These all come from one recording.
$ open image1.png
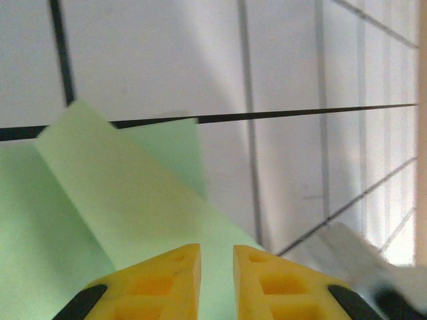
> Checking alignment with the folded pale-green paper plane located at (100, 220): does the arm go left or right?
left
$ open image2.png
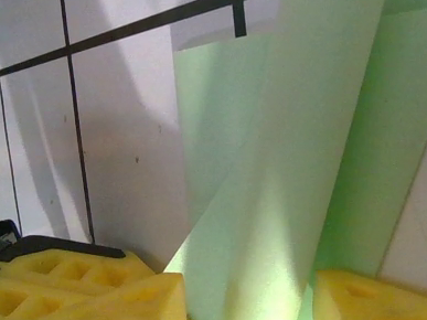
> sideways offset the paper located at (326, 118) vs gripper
right: 0.6 inches
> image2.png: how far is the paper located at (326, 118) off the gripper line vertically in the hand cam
up: 1.5 inches
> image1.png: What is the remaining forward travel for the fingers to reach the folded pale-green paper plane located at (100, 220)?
about 0.4 inches
